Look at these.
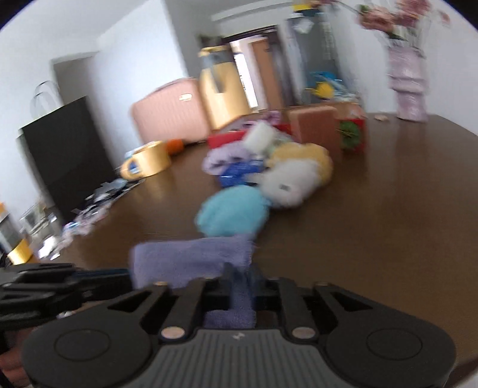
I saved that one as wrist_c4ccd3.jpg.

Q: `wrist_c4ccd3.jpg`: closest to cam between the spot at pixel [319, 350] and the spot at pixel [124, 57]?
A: spot at pixel [319, 350]
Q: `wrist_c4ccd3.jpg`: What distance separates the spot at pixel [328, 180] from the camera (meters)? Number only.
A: 0.31
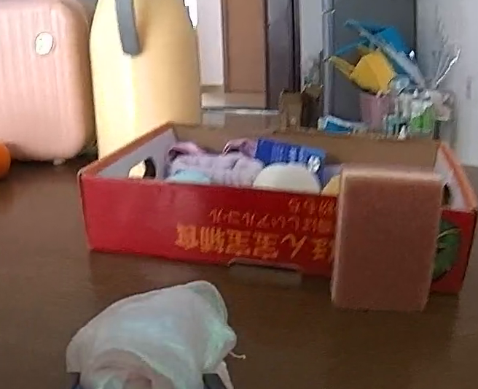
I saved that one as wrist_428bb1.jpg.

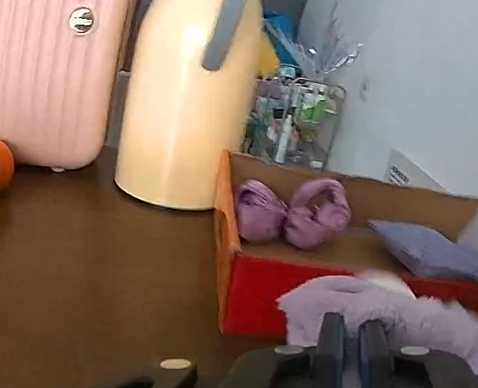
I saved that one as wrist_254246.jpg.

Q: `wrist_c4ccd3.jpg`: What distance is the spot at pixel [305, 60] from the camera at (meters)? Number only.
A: 2.36
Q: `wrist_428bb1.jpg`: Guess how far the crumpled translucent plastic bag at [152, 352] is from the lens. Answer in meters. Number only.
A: 0.12
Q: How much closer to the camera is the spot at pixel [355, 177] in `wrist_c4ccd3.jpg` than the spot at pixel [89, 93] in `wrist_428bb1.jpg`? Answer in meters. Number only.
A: 0.41
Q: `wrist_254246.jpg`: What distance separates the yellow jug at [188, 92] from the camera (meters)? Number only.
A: 0.51
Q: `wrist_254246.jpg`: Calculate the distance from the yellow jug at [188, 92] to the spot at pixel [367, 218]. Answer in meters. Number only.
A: 0.24
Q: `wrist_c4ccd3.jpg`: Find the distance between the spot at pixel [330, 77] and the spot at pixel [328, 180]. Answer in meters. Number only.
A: 2.55
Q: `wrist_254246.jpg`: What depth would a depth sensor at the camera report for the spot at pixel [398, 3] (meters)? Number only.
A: 1.82
